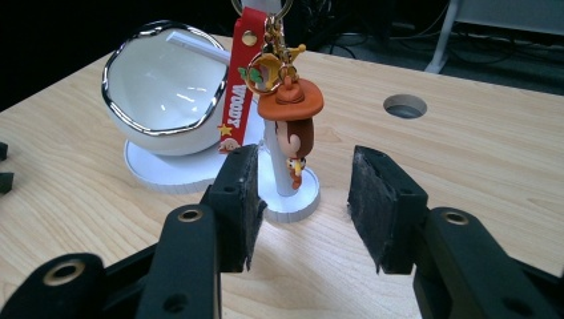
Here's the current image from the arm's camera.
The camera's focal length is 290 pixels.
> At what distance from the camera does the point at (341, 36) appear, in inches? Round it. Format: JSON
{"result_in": 74}
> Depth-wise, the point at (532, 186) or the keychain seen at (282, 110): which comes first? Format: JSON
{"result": "keychain seen at (282, 110)"}
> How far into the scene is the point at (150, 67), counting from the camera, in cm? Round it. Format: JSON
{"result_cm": 31}
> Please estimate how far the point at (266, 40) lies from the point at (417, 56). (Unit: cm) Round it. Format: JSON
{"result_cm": 175}
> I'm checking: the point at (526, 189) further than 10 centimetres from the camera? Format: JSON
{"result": true}
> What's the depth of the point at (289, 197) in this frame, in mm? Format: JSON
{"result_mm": 260}
